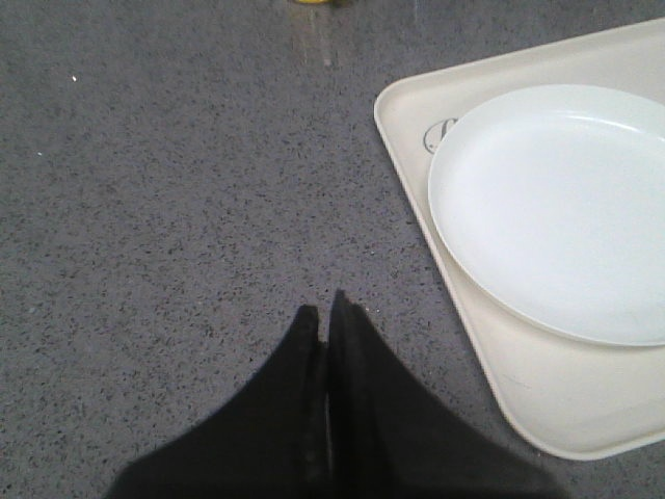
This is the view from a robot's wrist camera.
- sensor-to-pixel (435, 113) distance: 14.7 in.
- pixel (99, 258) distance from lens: 12.7 in.
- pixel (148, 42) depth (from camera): 18.1 in.
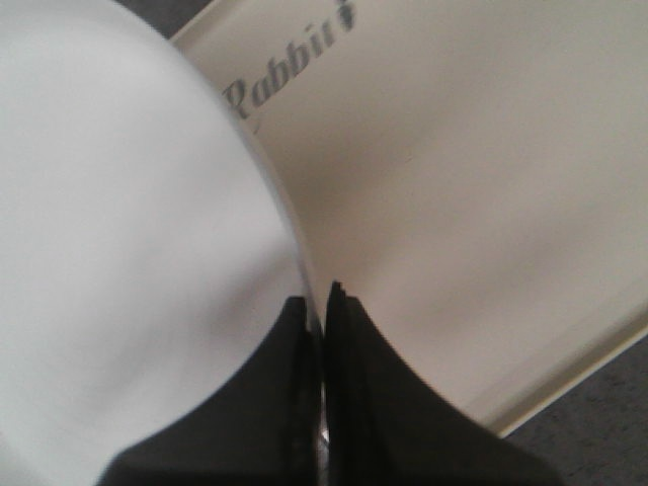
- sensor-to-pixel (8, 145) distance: 6.4 in.
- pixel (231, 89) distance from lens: 10.8 in.
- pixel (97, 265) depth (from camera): 6.5 in.
